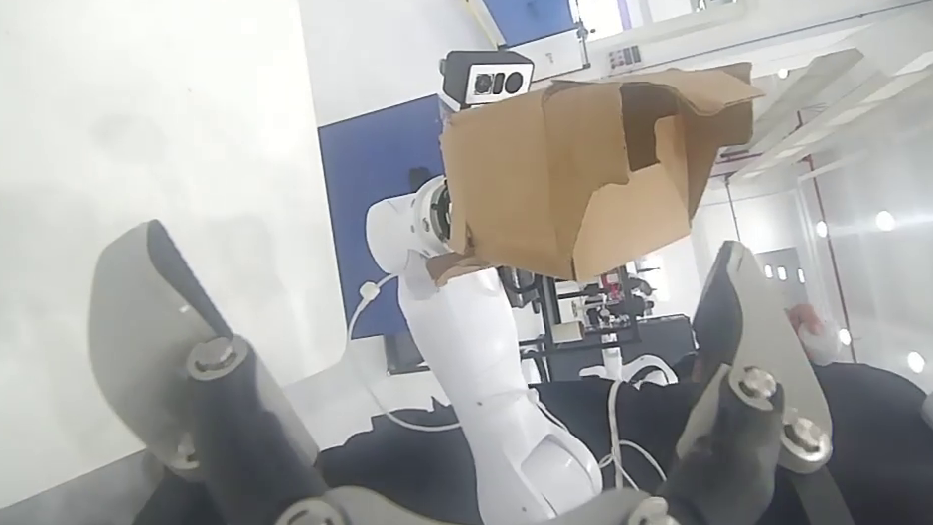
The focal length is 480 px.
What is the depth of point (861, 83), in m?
5.506
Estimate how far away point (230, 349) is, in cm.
7.8
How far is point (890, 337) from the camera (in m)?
5.417
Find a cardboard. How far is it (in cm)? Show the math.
Pixel: (566, 179)
Endpoints: (584, 83), (605, 272)
Apparent span = √((605 − 584)² + (272 − 83)²) = 190 px
True span ≈ 7.8 cm
Distance = focal length × true span / apparent span = 480 × 7.8 / 190 = 19.7 cm
